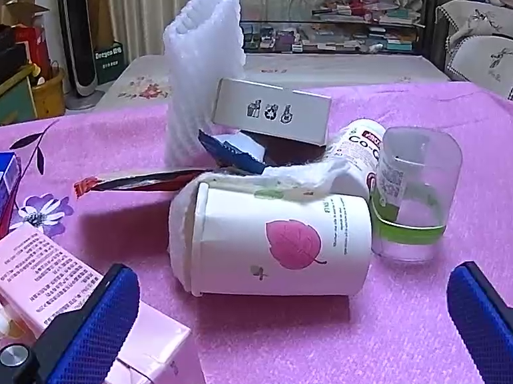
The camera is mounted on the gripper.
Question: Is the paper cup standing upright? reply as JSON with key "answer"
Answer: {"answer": "no"}

Question: Need to know how long the white box at (272,112) is before moving on. Measure in m. Round it. Just the number.
Answer: 0.07

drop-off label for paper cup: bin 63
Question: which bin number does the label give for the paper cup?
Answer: The label says the paper cup goes in bin 63.

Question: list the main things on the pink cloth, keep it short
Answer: paper cup, clear plastic cup, white bottle, small white box, pink carton, white foam sleeve, wrappers

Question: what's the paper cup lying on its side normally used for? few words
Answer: holding drinks

Question: I need the width of the white box at (272,112). Measure in m. Round it. Just the number.
Answer: 0.03

Question: With the gripper opened to 0.01 meters, will the pink leaf at (279,242) fit between the fingers?
Answer: no

